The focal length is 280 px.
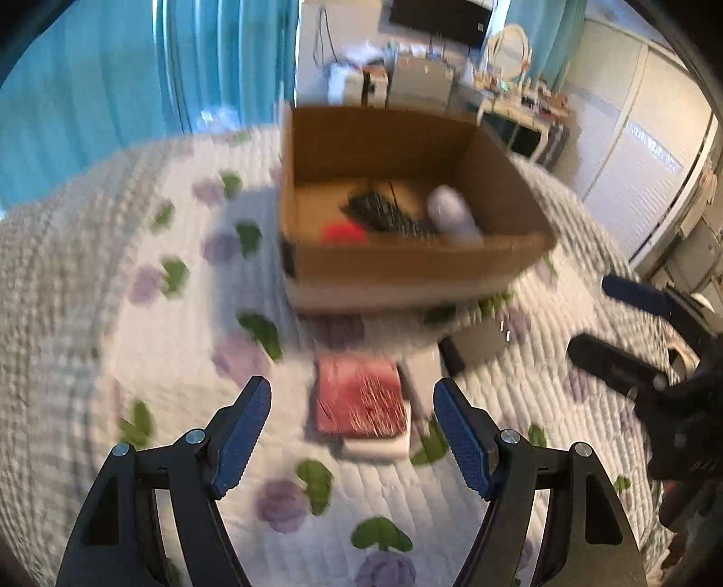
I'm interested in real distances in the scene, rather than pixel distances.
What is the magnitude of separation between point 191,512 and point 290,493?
0.150 metres

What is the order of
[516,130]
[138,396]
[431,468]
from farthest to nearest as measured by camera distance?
[516,130]
[431,468]
[138,396]

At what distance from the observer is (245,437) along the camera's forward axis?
0.081 m

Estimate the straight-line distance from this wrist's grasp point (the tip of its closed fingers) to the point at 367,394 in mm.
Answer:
80

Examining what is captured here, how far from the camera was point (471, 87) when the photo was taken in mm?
1290

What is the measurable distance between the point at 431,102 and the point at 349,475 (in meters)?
1.884

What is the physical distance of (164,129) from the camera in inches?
50.06

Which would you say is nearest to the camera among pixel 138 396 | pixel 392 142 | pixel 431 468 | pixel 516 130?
pixel 138 396

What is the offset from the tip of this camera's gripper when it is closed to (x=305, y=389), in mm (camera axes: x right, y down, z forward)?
(-35, 28, 77)

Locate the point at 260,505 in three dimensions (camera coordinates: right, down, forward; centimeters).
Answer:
(-6.4, 14.0, 15.4)

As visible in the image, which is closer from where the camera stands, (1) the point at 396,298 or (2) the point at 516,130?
(1) the point at 396,298

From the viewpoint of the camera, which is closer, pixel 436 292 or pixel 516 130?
pixel 436 292

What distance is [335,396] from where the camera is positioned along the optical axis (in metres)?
0.198

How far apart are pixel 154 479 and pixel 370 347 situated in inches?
8.00

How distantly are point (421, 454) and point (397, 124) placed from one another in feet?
1.063

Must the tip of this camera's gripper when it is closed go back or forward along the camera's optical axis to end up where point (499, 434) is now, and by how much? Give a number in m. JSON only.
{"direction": "back", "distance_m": 0.060}

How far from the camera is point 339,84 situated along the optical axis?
1.223 meters

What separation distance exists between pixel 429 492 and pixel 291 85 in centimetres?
214.7

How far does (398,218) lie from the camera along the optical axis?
10.82 inches

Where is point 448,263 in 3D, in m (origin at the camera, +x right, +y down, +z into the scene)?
(0.065, -0.030, 0.177)

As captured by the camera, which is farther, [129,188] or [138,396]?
[129,188]

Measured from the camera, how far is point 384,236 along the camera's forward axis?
0.899 ft

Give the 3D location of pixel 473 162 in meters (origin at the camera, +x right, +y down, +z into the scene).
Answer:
(0.147, -0.174, 0.275)

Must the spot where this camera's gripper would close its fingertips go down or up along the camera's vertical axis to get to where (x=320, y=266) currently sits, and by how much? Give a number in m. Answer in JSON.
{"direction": "up", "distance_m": 0.060}

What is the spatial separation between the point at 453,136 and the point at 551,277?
0.704 ft

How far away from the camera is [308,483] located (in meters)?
0.174

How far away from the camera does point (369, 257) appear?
161mm
